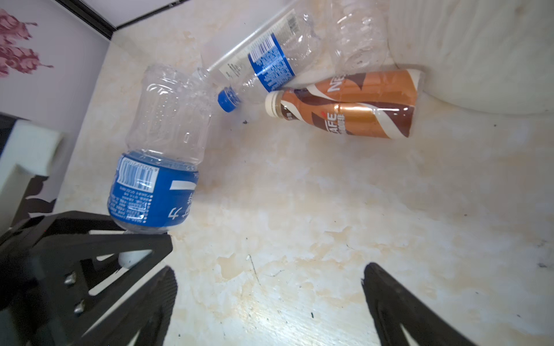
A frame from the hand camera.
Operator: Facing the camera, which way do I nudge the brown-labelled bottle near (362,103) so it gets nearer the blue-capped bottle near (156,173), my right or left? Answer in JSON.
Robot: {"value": "right"}
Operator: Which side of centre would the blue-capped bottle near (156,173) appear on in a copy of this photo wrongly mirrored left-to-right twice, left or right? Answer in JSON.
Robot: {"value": "left"}
